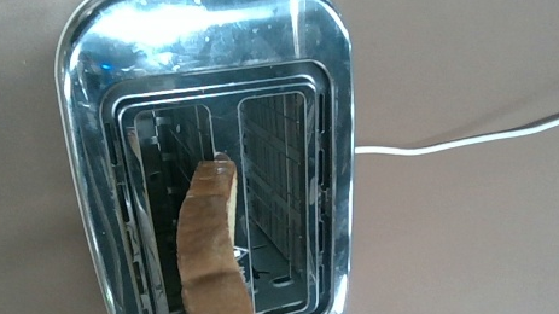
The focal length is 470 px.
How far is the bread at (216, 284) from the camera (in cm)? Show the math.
Physical size: about 1.9 cm
Edge pixels: (182, 289), (243, 281)
Size in the image = sqrt((243 - 182)^2 + (289 - 281)^2) = 62 px
Distance = focal length * physical size / size in the image = 470 * 1.9 / 62 = 14.4 cm
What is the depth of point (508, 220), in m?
0.614
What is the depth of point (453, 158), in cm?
53.9
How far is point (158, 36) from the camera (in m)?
0.210
